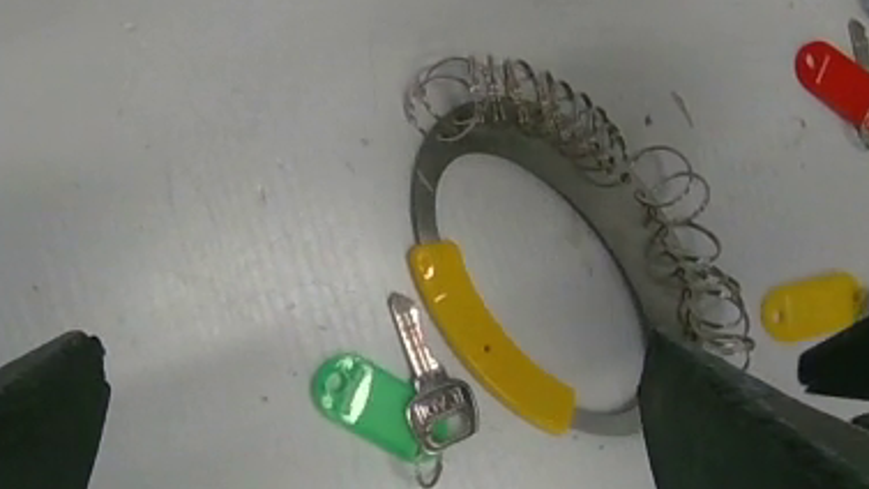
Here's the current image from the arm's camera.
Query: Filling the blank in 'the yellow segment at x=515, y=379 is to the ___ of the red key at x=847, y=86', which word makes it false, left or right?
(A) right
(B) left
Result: (A) right
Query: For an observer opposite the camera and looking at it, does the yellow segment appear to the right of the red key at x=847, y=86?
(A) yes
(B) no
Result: (A) yes
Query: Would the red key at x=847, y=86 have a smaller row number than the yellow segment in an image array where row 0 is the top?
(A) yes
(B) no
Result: (A) yes
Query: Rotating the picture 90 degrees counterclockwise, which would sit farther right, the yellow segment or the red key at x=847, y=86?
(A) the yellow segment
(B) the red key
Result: (A) the yellow segment
